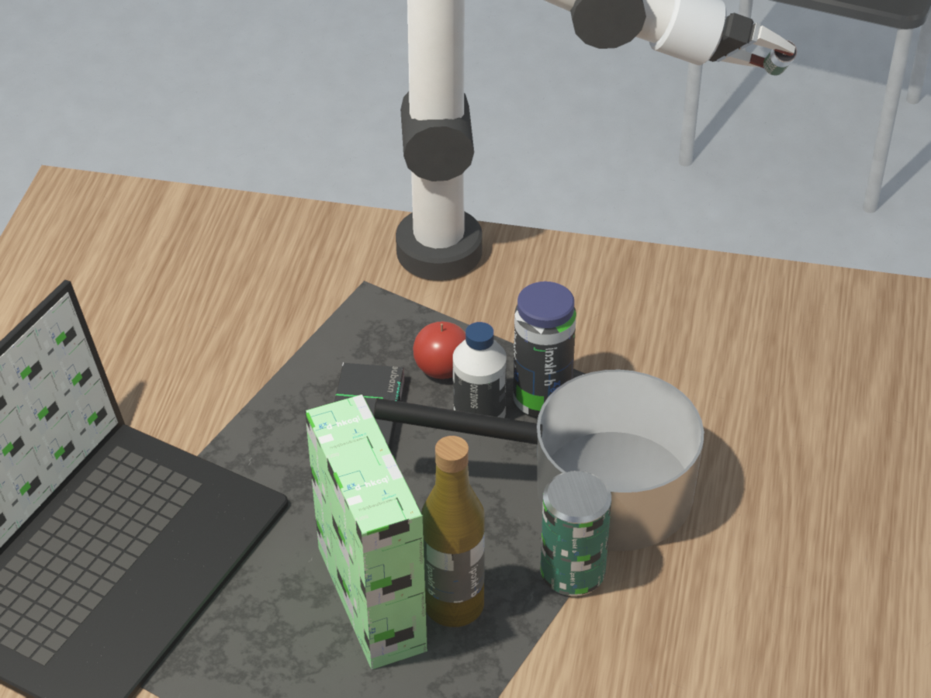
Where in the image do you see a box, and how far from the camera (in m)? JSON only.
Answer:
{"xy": [368, 530], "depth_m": 1.592}

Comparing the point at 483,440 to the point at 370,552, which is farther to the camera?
the point at 483,440

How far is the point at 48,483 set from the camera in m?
1.863

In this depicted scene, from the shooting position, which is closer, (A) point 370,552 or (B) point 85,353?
(A) point 370,552

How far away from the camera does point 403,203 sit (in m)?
3.557

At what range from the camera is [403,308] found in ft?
6.876

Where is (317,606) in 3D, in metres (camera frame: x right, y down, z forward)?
(-0.147, 0.257, 1.790)

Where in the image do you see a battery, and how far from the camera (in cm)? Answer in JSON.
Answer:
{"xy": [778, 61], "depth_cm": 197.0}

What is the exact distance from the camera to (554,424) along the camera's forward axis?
6.222ft

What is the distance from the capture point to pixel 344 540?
1.686 metres

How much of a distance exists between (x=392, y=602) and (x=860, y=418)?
1.978 feet

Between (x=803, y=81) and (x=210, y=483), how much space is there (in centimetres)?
229.8

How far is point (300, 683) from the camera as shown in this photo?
1.726 meters

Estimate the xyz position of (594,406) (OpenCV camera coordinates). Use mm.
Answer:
(138, 62, 1920)

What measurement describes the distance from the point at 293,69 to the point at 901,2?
4.335 feet

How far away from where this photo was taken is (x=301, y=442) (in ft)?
6.388

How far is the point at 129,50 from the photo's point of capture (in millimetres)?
3929

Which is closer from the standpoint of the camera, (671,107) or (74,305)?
(74,305)

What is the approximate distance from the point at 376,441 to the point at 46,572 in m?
0.392
